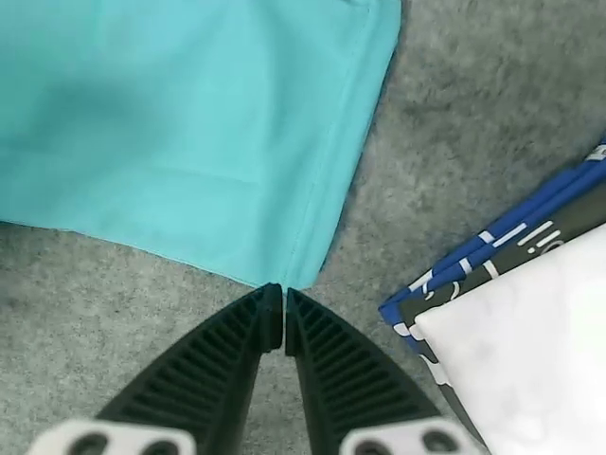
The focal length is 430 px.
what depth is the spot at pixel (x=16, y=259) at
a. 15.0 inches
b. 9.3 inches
b.
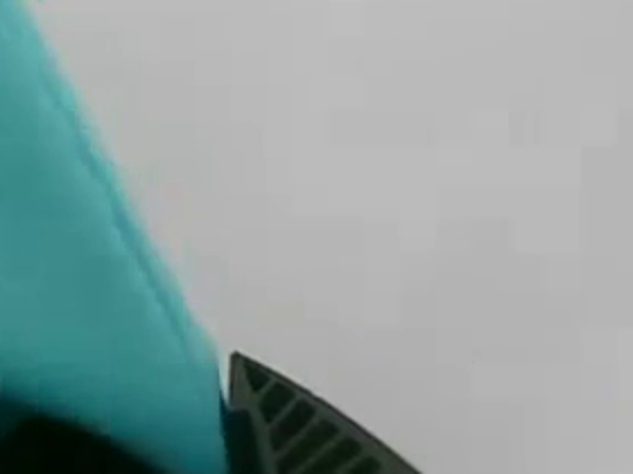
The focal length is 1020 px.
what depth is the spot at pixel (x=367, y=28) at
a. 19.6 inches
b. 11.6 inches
a.
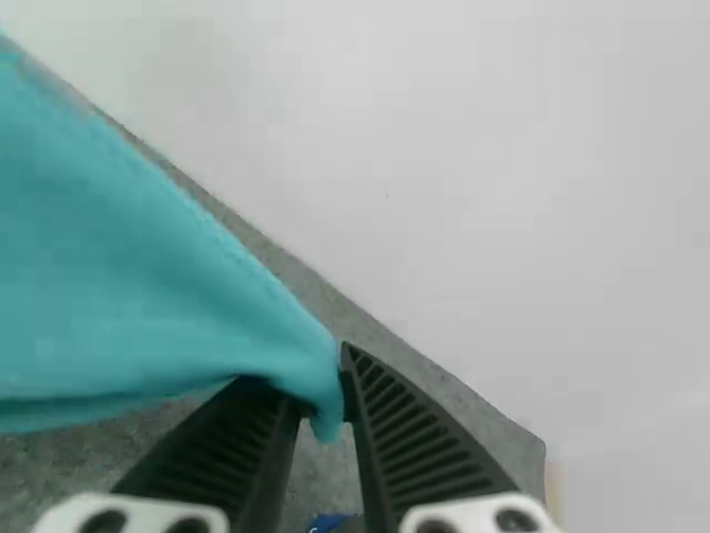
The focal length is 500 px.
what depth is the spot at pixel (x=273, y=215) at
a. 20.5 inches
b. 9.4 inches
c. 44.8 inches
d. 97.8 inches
a.
